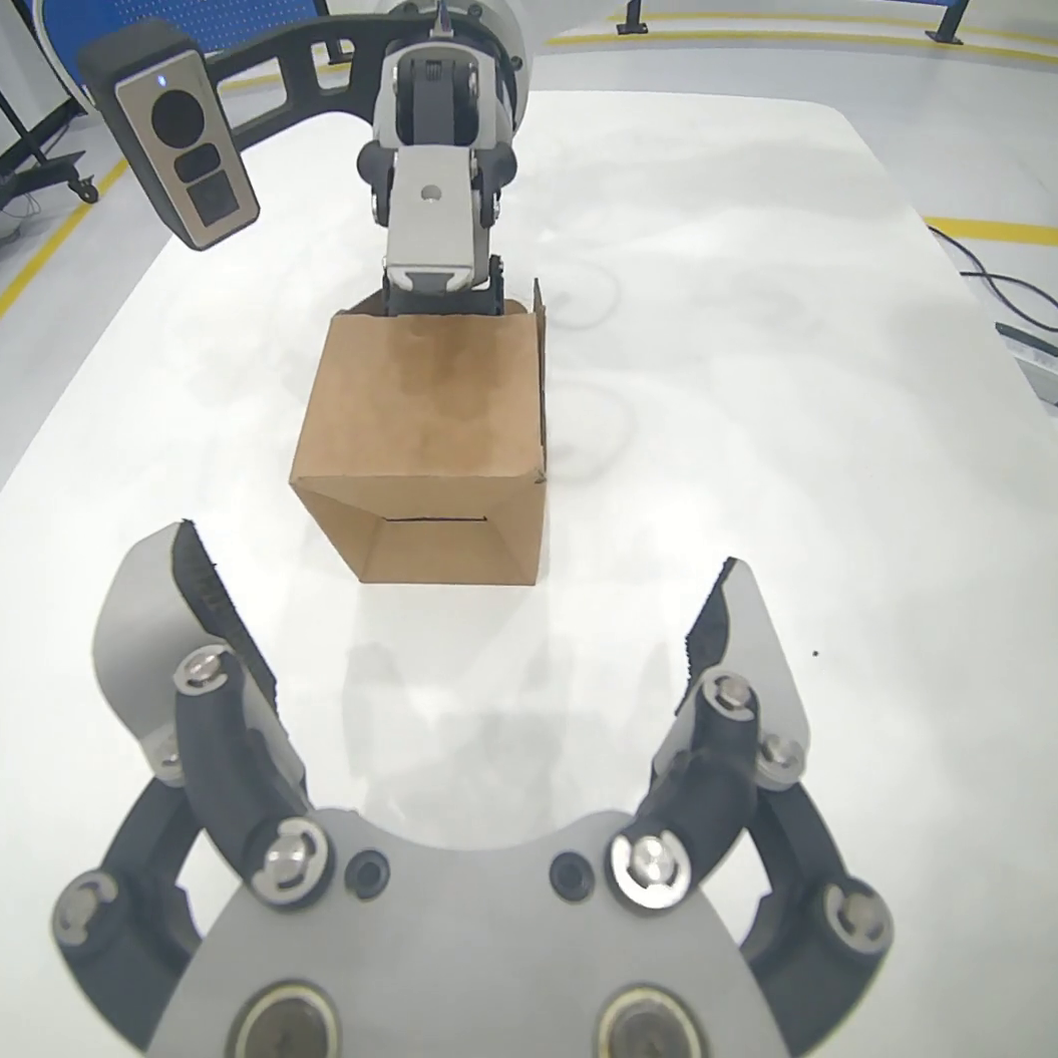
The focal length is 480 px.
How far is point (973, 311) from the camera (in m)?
0.287
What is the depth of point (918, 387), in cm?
25.8
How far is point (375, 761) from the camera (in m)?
0.183
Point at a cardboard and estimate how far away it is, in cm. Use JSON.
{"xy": [420, 461], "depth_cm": 14.9}
